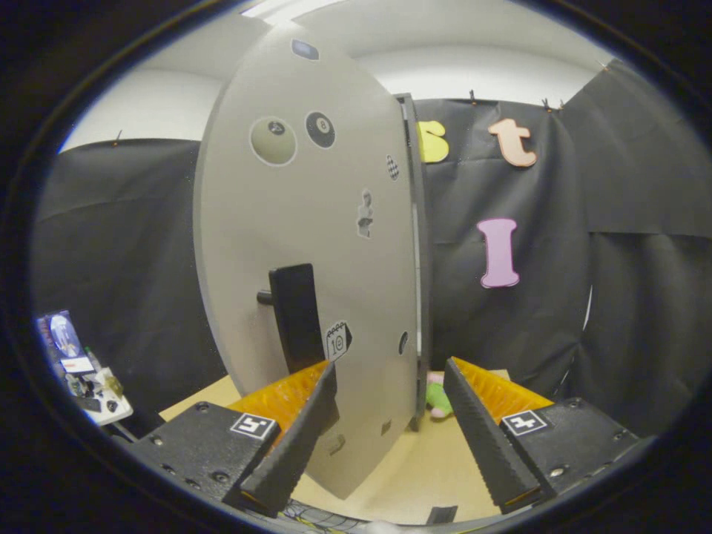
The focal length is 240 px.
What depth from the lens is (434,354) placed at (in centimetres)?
91.0

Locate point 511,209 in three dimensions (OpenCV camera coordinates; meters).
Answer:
(0.554, -0.248, 0.729)

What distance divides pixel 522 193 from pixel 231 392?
4.523 feet

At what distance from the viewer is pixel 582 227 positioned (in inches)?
24.01

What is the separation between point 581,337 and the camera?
654 mm

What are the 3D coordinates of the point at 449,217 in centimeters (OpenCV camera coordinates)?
(33.0, -20.7, 81.3)

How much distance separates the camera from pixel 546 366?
747 millimetres

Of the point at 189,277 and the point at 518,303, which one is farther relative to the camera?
the point at 189,277

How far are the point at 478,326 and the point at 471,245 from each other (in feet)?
1.203

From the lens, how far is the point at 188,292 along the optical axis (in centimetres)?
101.4

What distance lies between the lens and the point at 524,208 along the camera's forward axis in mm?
706

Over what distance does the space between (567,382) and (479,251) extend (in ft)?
2.852

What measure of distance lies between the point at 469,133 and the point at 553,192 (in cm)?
41.6

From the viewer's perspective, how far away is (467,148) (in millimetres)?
740

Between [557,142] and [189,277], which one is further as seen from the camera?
[189,277]

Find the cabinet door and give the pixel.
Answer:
[307, 245]

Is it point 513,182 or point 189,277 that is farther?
point 189,277

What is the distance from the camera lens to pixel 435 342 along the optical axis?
901 millimetres
